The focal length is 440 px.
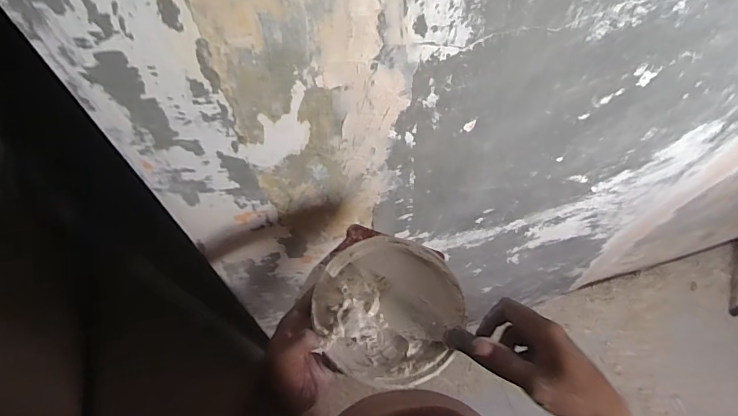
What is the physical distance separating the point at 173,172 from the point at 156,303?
5.632 ft

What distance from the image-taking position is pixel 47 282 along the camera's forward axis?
167.0 cm

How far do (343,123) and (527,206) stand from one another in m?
0.54

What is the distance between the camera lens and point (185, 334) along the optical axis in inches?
80.47

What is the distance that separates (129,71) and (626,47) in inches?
22.15

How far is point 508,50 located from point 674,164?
0.69 meters

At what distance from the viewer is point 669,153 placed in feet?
2.95

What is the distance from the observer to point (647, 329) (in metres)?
1.77

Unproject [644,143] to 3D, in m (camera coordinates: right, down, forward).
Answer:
(0.506, -0.118, 0.813)

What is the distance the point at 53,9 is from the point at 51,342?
72.25 inches

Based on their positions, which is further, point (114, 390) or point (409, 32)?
point (114, 390)

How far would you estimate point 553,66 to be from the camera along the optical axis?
54.4 centimetres

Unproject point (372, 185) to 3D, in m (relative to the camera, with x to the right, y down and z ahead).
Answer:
(0.006, -0.033, 0.646)

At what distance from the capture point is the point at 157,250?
76.53 inches

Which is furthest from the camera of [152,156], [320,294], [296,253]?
[296,253]

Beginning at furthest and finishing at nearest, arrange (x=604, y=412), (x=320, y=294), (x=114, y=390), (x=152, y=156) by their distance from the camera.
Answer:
1. (x=114, y=390)
2. (x=320, y=294)
3. (x=152, y=156)
4. (x=604, y=412)

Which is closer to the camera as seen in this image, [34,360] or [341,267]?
[341,267]

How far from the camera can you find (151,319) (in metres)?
1.97

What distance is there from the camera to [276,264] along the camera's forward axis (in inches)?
30.17

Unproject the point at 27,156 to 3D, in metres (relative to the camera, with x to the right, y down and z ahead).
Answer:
(-1.161, -0.174, 1.504)

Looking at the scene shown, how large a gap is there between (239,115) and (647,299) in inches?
76.85

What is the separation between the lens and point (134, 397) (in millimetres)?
1928

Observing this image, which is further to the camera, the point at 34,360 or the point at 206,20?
the point at 34,360
